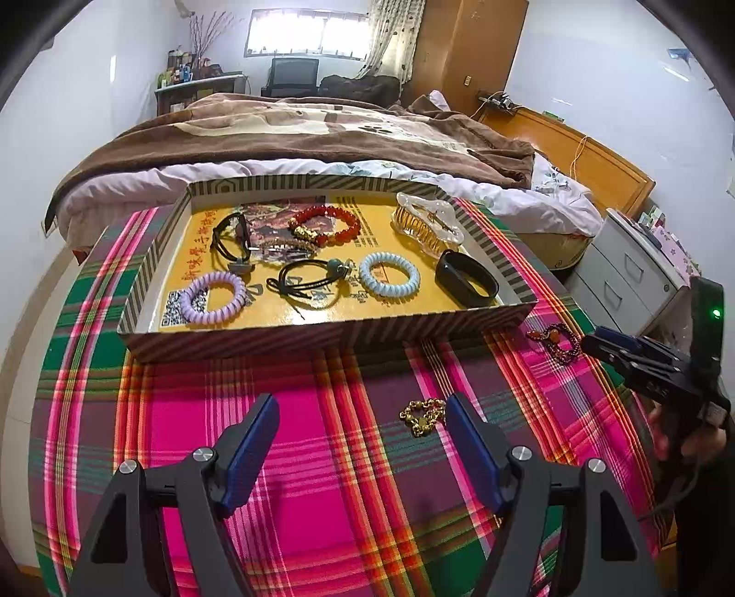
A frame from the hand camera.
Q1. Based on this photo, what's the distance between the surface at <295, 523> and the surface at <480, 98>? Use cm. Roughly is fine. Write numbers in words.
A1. two hundred forty-seven centimetres

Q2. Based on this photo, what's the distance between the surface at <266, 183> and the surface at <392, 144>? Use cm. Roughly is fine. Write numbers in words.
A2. seventy centimetres

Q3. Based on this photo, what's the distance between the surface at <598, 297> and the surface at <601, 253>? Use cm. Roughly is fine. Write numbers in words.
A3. seventeen centimetres

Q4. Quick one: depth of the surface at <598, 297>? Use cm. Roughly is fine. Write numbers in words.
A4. seventy-nine centimetres

